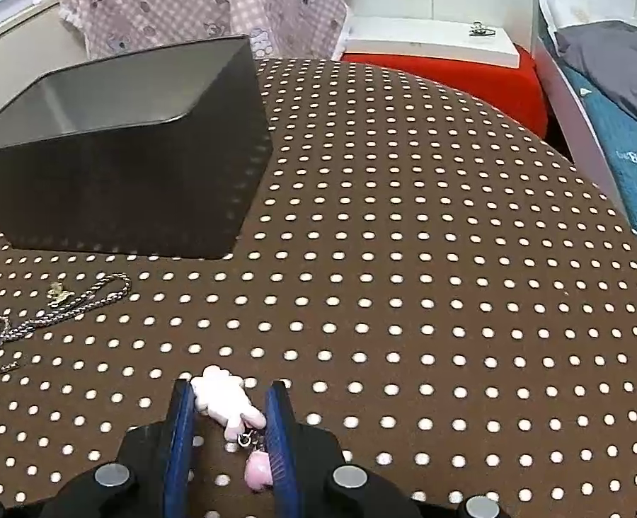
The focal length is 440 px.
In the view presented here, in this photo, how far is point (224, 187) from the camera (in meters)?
0.176

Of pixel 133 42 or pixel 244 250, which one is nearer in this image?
pixel 244 250

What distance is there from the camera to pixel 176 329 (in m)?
0.161

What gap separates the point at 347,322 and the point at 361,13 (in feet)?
5.188

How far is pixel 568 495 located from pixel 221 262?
162mm

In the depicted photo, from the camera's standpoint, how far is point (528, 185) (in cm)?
20.8

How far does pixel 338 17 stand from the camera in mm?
1213

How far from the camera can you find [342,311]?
16.2cm

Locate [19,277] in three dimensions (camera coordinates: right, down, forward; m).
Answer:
(-0.153, 0.008, 0.189)

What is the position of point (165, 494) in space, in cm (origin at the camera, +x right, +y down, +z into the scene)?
(-2.7, 4.4, 7.0)

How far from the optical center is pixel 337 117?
25.9cm

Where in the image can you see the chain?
[59,313]

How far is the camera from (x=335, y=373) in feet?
0.474

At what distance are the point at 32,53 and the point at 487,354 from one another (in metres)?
1.062

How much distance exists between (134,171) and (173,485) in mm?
120

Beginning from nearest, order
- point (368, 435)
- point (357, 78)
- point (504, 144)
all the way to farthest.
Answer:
point (368, 435) < point (504, 144) < point (357, 78)

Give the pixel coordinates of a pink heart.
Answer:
(258, 473)

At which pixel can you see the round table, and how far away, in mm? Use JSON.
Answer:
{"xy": [441, 285], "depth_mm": 168}

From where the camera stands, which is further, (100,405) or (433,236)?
(433,236)

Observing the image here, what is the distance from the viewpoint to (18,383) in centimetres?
14.4
